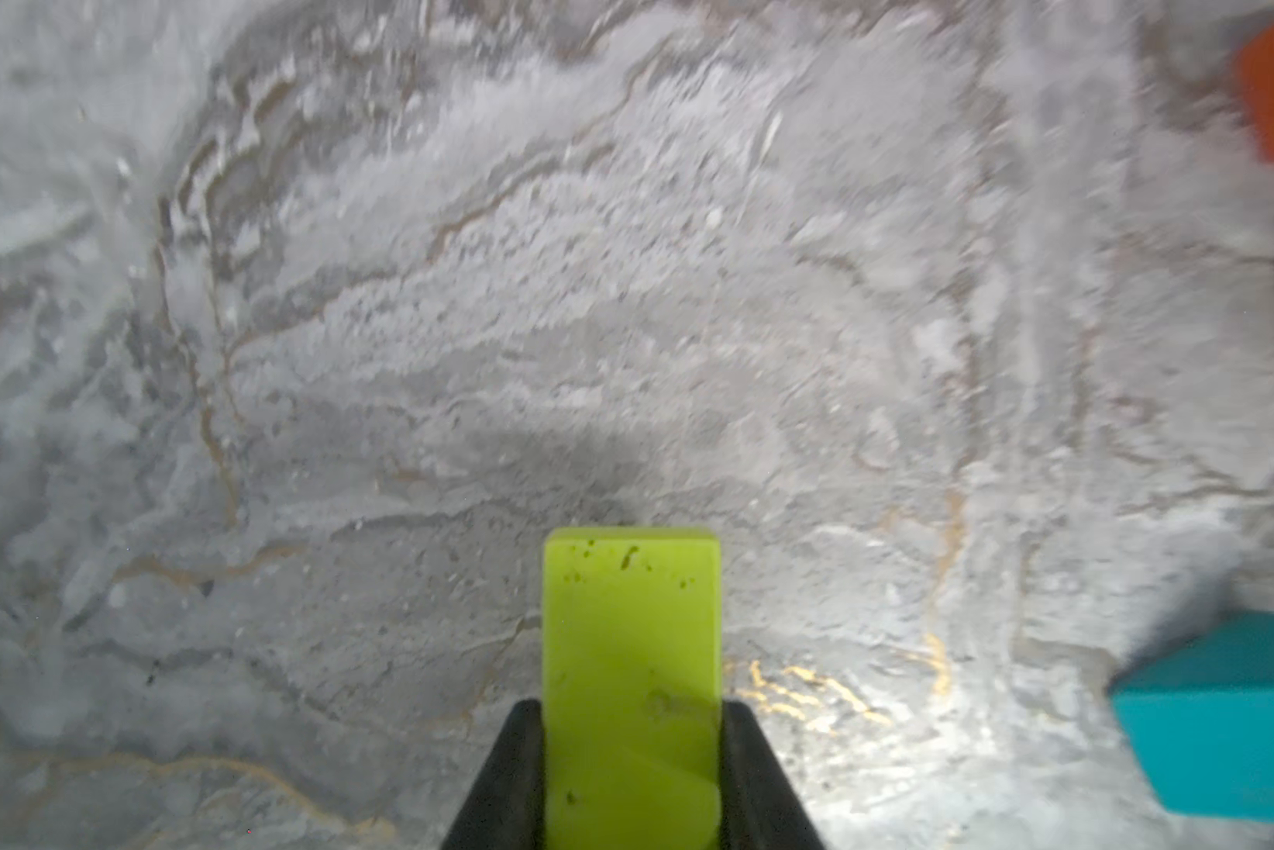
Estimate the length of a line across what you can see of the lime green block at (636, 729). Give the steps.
Physical size ≈ 2.7 cm
Opposite edges: (545, 729), (718, 729)
Apparent size = 718 − 545 = 173 px
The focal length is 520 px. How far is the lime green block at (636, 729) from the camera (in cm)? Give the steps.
Distance = focal length × physical size ÷ apparent size = 520 × 2.7 ÷ 173 = 8.1 cm
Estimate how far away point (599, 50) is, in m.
0.135
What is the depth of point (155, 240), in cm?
13.2
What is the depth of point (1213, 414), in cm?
12.7
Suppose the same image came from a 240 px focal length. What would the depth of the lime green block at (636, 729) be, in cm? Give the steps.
Distance = focal length × physical size ÷ apparent size = 240 × 2.7 ÷ 173 = 3.7 cm
